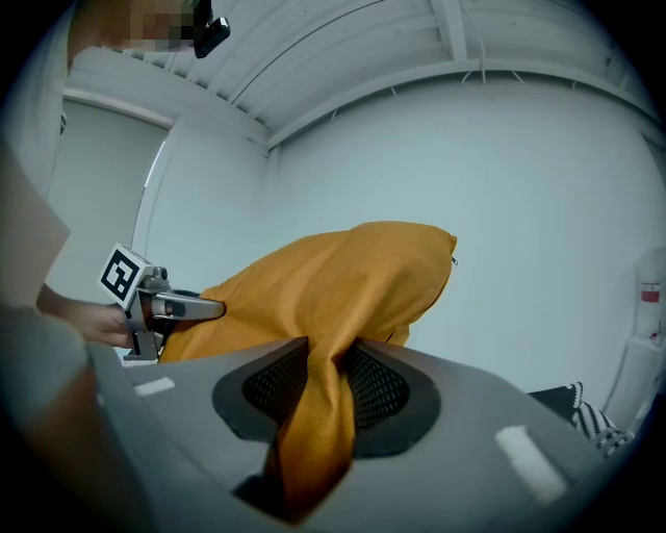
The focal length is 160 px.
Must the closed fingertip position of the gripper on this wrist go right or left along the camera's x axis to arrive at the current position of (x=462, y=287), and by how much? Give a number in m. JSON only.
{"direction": "right", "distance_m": 0.648}

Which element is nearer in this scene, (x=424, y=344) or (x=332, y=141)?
(x=424, y=344)

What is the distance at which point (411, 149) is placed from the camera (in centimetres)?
78.4

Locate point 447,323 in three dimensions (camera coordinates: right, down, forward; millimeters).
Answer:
(585, 305, 640)

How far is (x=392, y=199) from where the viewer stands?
842 mm

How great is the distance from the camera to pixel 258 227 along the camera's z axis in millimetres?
1407

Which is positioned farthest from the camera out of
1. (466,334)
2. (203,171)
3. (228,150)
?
(228,150)

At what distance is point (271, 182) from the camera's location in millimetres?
1421

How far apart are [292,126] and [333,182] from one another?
82.0 cm

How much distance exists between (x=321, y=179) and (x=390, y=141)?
22.66 inches

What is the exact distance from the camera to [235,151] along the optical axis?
117.9 cm

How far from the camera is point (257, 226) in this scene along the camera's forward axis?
4.584 ft

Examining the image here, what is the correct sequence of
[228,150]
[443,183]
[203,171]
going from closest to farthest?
1. [443,183]
2. [203,171]
3. [228,150]

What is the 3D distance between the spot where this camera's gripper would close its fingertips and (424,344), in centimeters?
85.2

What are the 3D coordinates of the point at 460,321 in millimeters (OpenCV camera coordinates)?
(636, 290, 607)

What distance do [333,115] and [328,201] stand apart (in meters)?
0.899

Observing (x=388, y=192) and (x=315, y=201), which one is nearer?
(x=388, y=192)

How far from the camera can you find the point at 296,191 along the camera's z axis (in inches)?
50.35

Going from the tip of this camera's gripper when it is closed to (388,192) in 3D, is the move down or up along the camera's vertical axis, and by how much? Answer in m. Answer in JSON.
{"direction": "up", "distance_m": 0.467}

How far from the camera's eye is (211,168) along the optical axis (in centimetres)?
101.0

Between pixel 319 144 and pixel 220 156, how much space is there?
2.927 feet

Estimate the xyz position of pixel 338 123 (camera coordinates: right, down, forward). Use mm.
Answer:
(80, -1205, 1105)

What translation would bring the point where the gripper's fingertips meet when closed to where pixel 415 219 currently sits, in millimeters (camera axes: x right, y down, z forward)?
(472, -283, 664)

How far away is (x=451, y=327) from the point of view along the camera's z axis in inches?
24.72

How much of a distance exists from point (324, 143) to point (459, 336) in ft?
5.419

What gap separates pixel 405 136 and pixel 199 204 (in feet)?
5.043

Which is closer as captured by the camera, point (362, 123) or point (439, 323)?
point (439, 323)
